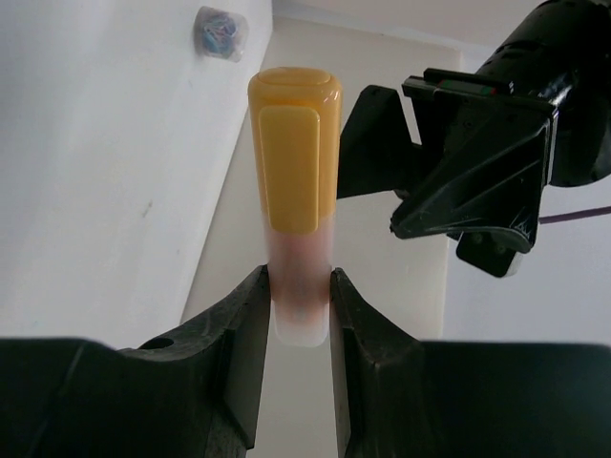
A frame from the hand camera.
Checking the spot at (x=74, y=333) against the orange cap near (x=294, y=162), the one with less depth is the orange cap near (x=294, y=162).
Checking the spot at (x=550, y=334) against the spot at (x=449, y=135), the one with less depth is the spot at (x=449, y=135).
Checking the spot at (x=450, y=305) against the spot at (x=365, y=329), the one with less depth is the spot at (x=365, y=329).
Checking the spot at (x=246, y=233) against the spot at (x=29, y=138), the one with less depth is the spot at (x=29, y=138).
